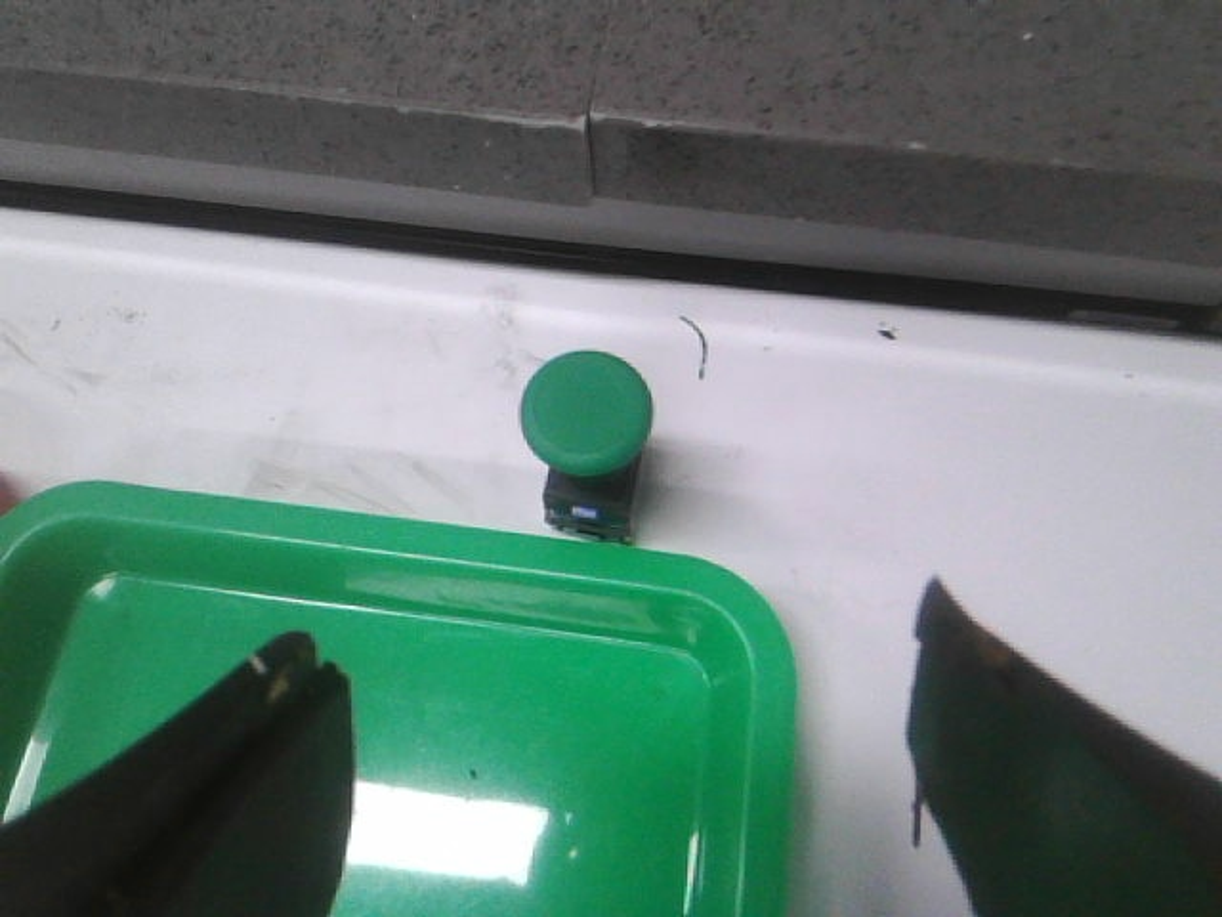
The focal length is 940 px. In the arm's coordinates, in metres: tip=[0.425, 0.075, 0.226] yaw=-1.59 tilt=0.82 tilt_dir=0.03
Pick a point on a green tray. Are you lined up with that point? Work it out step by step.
Green tray: pixel (575, 707)
Going straight down, the gripper lands at: (664, 823)
Error right in the image ~ -0.027 m
Error up in the image ~ 0.034 m
Image right, in the arm's axes = (cos(yaw), sin(yaw)) = (cos(-1.59), sin(-1.59)) = (-0.019, -1.000)
Image up, in the arm's axes = (-sin(yaw), cos(yaw)) = (1.000, -0.019)
Move = error right * image right + error up * image up = -0.027 * (-0.019, -1.000) + 0.034 * (1.000, -0.019) = (0.035, 0.026) m
Target = tip + move = (0.425, 0.075) + (0.035, 0.026) = (0.460, 0.101) m
Length of the move = sqrt(0.035**2 + 0.026**2) = 0.044 m
Lined up (within 0.02 m)? 0.044 >= 0.02, so no
